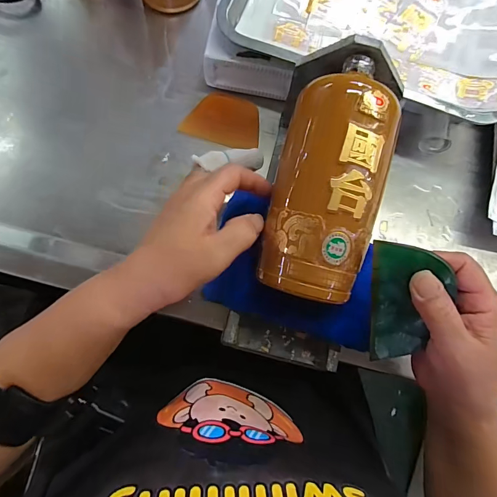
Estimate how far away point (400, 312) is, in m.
0.248
